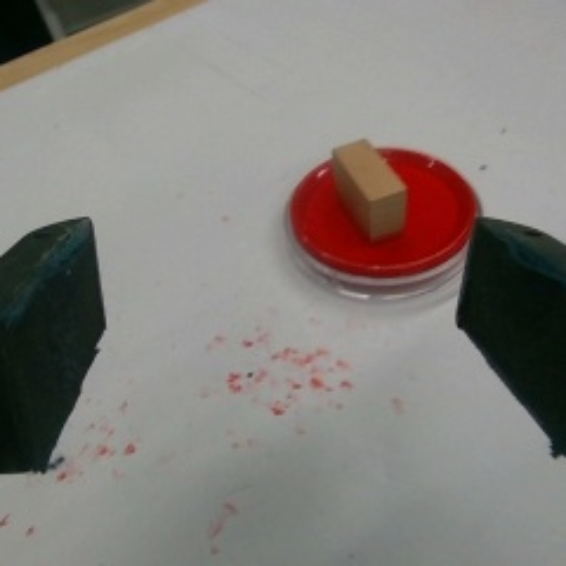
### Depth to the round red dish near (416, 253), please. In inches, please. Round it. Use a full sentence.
The distance from the camera to the round red dish near (416, 253) is 8 in.

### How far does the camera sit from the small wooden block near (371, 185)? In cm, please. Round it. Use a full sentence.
The small wooden block near (371, 185) has a depth from the camera of 19 cm.

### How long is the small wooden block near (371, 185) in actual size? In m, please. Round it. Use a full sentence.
The maximum extent of the small wooden block near (371, 185) is roughly 0.04 m.

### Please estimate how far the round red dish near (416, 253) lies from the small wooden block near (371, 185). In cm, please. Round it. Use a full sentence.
The vector from the round red dish near (416, 253) to the small wooden block near (371, 185) has a length of 3 cm.

